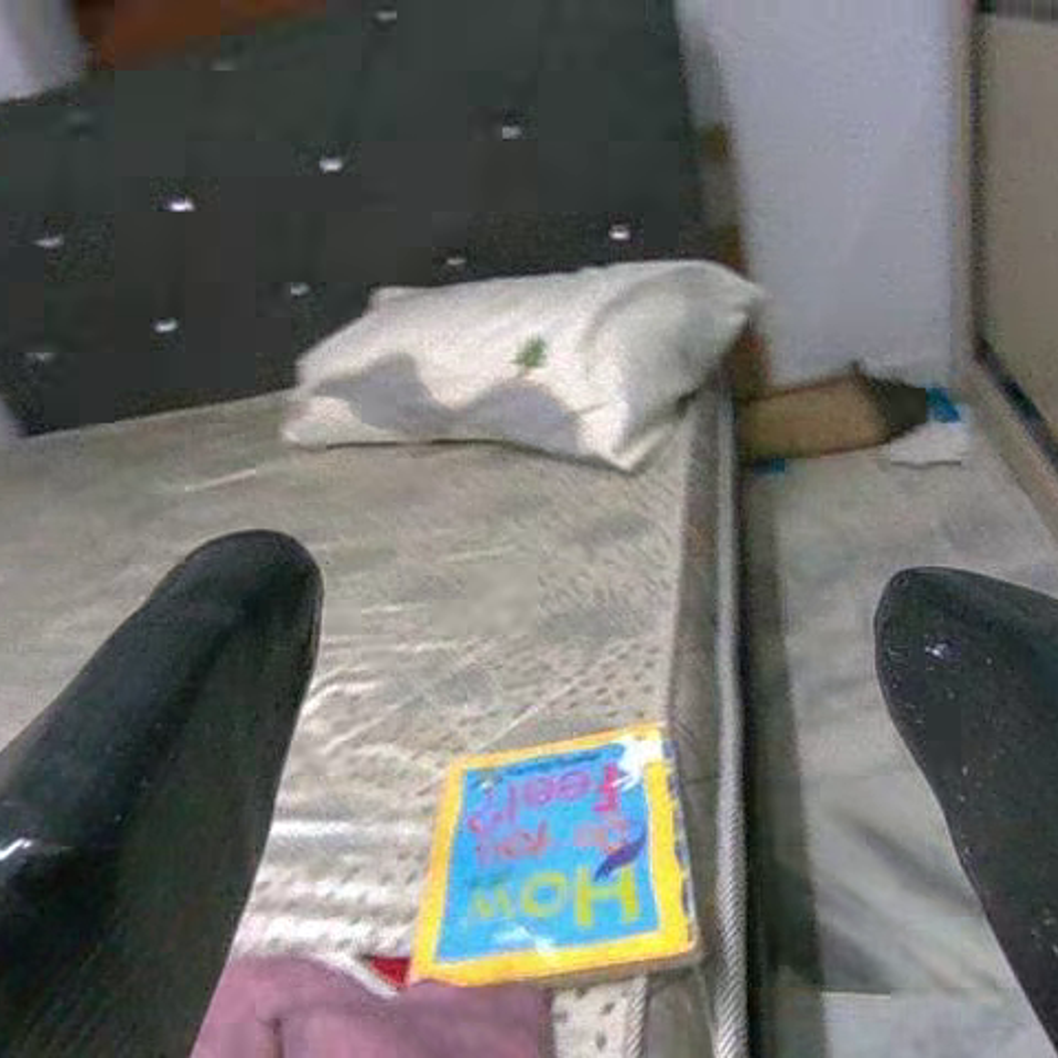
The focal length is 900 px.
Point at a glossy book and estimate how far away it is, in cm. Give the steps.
Pixel: (560, 854)
Opposite edges: (429, 874), (686, 840)
Apparent size = sqrt((686 - 429)^2 + (874 - 840)^2) = 259 px
Actual size: about 15.8 cm
Distance from the camera = focal length * actual size / apparent size = 900 * 15.8 / 259 = 54.9 cm
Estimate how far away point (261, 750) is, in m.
0.09
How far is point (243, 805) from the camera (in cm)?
8.1
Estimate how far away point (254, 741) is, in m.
0.09
